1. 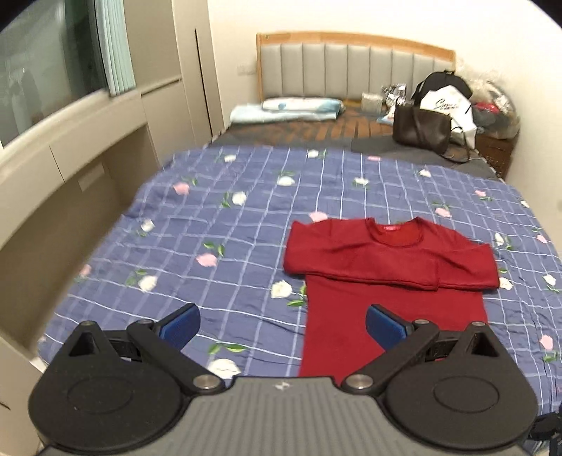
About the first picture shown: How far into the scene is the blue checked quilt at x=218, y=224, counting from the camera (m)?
Around 0.70 m.
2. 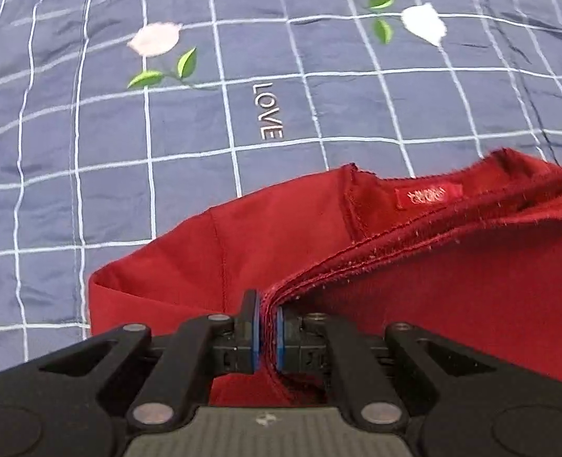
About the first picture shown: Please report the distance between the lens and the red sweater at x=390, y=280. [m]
Its depth is about 0.51 m.
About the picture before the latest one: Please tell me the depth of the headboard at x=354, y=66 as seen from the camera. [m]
Close to 1.50 m.
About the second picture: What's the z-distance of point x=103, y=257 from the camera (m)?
It's 0.29 m away.
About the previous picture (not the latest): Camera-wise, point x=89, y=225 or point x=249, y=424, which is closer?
I'd say point x=249, y=424.
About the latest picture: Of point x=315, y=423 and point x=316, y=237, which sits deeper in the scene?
It's point x=316, y=237.
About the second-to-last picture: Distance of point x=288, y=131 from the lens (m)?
It's 1.28 m away.
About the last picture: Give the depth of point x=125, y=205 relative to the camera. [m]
About 0.30 m.
